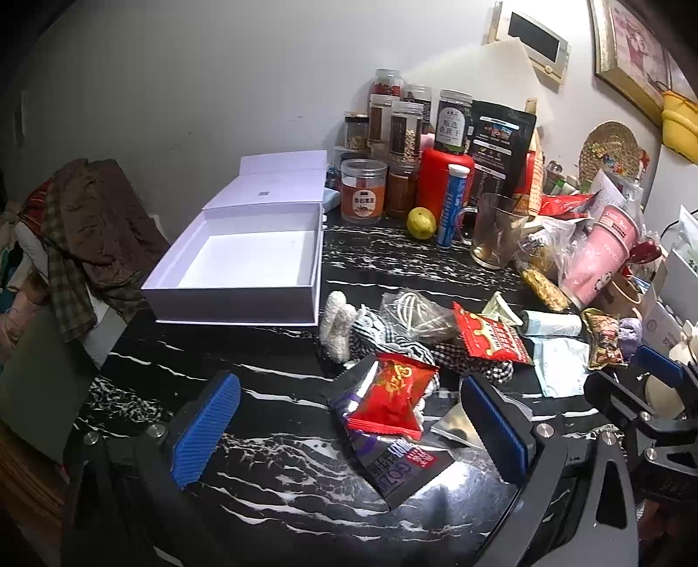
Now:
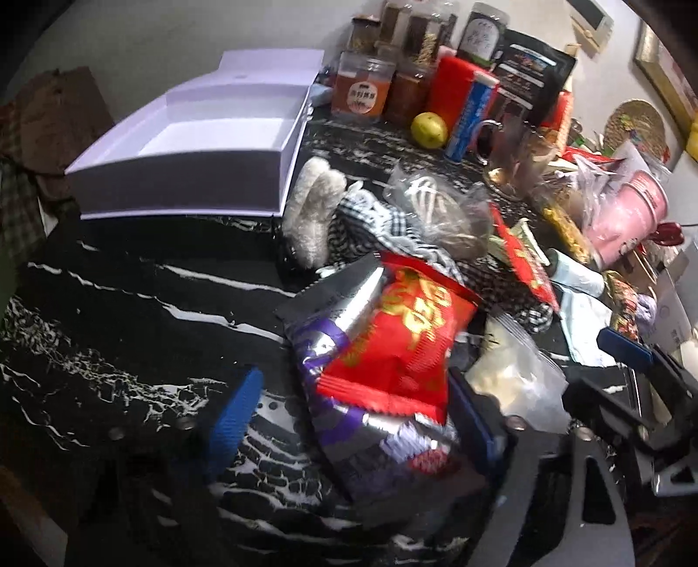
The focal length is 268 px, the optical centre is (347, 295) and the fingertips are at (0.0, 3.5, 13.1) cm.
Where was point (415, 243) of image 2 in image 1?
[399, 344]
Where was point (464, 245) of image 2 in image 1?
[438, 334]
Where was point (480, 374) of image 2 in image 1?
[453, 416]
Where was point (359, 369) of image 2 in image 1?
[368, 413]
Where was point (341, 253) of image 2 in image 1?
[358, 353]
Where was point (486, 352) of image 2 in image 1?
[458, 402]
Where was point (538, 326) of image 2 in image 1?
[502, 378]
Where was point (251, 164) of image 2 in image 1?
[292, 296]
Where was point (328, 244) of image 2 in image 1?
[349, 348]
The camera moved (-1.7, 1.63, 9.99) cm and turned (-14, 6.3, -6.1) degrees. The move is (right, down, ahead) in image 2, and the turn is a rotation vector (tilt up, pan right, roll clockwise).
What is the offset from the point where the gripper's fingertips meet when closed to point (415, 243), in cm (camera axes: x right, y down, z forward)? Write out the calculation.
Match in image 1: (399, 344)
Lens distortion: small
Corrected for the turn = (399, 344) rotated by (14, -6.3, 6.1) degrees = (366, 281)
Disparity in x = 366 - 415 = -49 px
Pixels from centre = 366 - 347 = 19 px
Depth = (focal length × move right - pixels from centre × move ahead) / disparity = (268 × (-1.7) - 19 × 9.99) / (-49) = (-455.6 - 189.81) / (-49) = -645.41 / (-49) = 13.2 cm
Right of the camera ≈ 3.5 cm
Down from the camera ≈ -2.6 cm
From the fingertips = (right, down, depth) - fingertips = (3.5, -2.6, 13.2) - (0.0, 3.5, 13.1) = (3.5, -6.1, 0.1) cm
Between the fingers? no
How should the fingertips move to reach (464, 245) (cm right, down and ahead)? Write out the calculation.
Match in image 1: (438, 334)
Lens distortion: small
Corrected for the turn = (438, 334) rotated by (14, -6.3, 6.1) degrees = (404, 276)
Disparity in x = 404 - 464 = -60 px
Pixels from centre = 404 - 347 = 57 px
Depth = (focal length × move right - pixels from centre × move ahead) / disparity = (268 × (-1.7) - 57 × 9.99) / (-60) = (-455.6 - 569.43) / (-60) = -1025.03 / (-60) = 17.1 cm
Right of the camera ≈ 8.0 cm
Down from the camera ≈ -3.4 cm
From the fingertips = (right, down, depth) - fingertips = (8.0, -3.4, 17.1) - (0.0, 3.5, 13.1) = (8.0, -6.9, 4.0) cm
Between the fingers? no
